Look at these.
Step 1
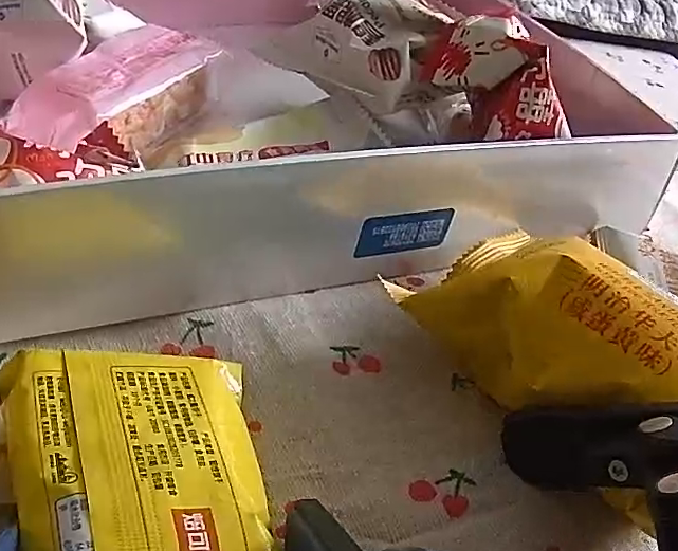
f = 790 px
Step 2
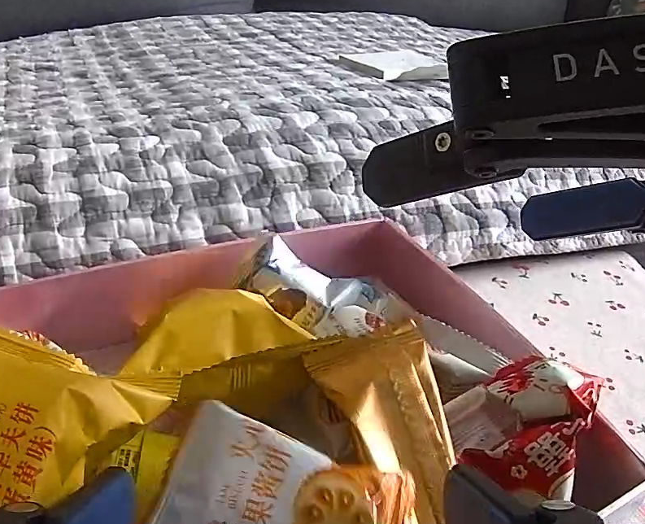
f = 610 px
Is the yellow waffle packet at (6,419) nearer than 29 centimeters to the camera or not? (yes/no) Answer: Yes
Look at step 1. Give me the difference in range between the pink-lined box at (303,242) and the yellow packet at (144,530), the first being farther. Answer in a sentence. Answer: That's about 9.0 centimeters.
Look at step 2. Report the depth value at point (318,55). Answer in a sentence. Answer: It's about 55.3 centimeters away.
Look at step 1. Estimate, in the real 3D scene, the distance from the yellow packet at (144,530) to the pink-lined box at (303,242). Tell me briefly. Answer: Approximately 10.7 centimeters.
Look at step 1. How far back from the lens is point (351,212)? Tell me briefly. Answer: Somewhere near 21.8 centimeters.
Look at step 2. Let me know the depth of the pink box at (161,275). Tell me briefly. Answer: About 28.1 centimeters from the camera.
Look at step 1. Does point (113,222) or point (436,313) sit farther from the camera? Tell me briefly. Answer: Probably point (436,313).
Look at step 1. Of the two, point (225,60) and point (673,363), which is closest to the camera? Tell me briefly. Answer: point (673,363)
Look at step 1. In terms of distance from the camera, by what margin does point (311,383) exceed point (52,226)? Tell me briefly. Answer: Around 2.8 centimeters deeper.
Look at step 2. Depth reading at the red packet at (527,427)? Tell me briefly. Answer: 19.9 centimeters, roughly.
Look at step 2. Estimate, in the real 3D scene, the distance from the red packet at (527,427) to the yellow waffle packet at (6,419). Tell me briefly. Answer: 16.5 centimeters
